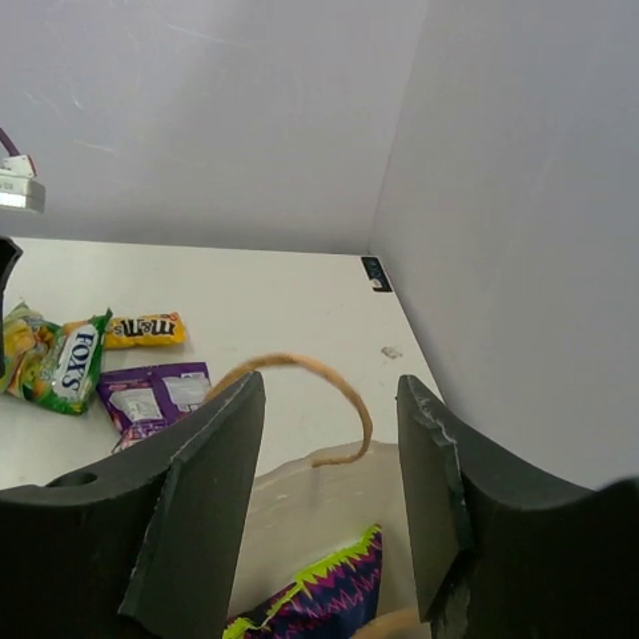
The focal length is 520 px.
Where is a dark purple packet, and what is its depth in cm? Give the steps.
Pixel: (145, 398)
Endpoints: (108, 412), (208, 383)
Span in pixels = sqrt((208 - 108)^2 + (412 - 383)^2) = 104 px
Real span: about 11.9 cm
Depth = focal length * real span / span in pixels = 520 * 11.9 / 104 = 59.5 cm
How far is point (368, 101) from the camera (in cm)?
85.0
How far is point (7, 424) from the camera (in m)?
0.56
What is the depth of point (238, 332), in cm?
74.8
